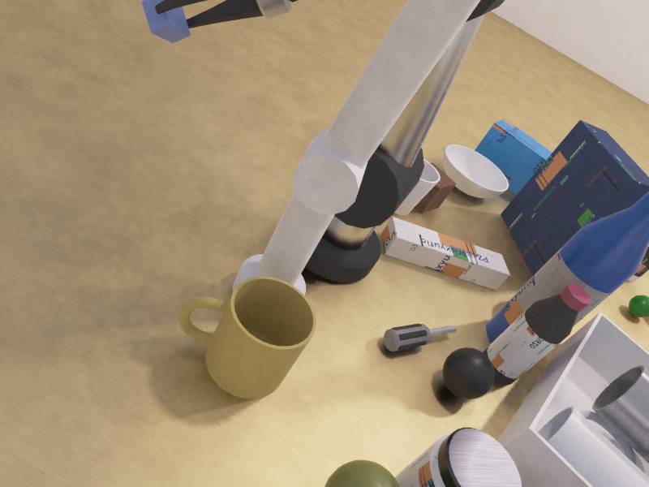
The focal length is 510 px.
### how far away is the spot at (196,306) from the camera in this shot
Approx. 44.4 cm.

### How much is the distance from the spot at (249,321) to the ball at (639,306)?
Approx. 72.4 cm.

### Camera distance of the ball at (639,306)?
Approx. 88.9 cm.

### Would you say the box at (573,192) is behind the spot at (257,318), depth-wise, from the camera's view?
Yes.

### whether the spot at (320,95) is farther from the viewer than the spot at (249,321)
Yes.

